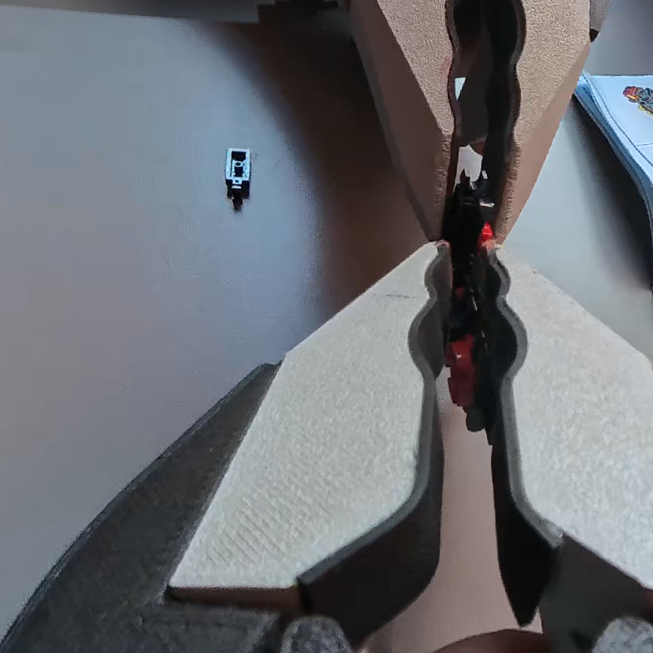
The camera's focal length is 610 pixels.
quick check: the surface at (527, 45) or the surface at (517, 232) closer to cam?
Answer: the surface at (527, 45)
Quick one: depth of the surface at (599, 310)?
Answer: about 21.2 centimetres
Quick check: how far is the surface at (143, 193) from the surface at (242, 526)?
Answer: about 17.6 centimetres
Estimate the distance between the camera and the surface at (143, 193).
Answer: about 22.9 centimetres
Determine whether the surface at (516, 200) is located at a distance greater than 30 centimetres from the camera.
Answer: nope
Tell me how far into the scene the surface at (242, 526) sits, measured from the camera.
Answer: about 7.5 centimetres
